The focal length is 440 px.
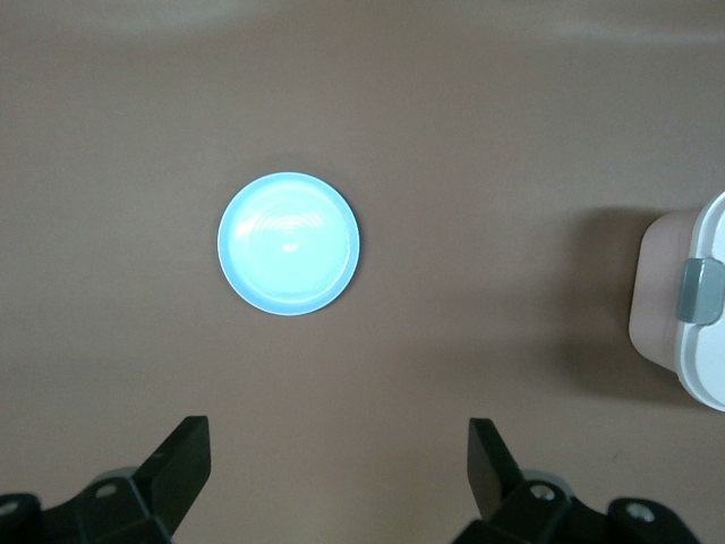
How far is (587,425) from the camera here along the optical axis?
0.599 m

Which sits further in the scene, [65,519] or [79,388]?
[79,388]

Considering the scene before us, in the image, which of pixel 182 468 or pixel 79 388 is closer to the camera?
pixel 182 468

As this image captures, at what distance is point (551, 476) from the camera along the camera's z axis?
0.605 meters

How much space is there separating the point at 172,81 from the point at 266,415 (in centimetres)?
46.7

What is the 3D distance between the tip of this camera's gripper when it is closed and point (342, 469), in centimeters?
48.9

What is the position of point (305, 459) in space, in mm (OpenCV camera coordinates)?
(-84, 254, 607)

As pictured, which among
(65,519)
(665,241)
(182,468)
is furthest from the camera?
(665,241)

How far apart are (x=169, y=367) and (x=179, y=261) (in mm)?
148

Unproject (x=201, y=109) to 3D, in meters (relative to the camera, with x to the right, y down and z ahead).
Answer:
(-0.219, -0.222, 0.580)

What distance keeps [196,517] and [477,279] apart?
1.689 feet

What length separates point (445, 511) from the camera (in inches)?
24.01

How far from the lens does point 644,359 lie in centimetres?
59.2

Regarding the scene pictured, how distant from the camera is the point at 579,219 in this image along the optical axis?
583mm

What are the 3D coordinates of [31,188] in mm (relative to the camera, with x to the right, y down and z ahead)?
(-453, -119, 589)

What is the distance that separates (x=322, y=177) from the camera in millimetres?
583

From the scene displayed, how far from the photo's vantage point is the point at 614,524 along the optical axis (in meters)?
0.096

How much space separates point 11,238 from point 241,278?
322mm

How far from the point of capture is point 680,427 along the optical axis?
1.962 ft

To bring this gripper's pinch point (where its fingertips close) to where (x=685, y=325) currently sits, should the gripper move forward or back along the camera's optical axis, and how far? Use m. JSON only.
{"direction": "forward", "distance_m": 0.276}

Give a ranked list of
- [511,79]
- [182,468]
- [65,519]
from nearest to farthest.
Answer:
[65,519]
[182,468]
[511,79]

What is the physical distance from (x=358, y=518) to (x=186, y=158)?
549 mm

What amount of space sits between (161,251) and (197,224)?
6.1 centimetres

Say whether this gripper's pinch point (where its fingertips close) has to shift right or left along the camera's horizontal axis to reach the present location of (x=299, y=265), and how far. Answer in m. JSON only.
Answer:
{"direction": "left", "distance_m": 0.078}

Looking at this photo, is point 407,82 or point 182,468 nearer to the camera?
point 182,468

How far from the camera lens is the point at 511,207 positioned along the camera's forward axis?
22.94 inches

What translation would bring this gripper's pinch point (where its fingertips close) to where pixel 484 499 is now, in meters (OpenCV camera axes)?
(0.046, 0.004, -0.034)
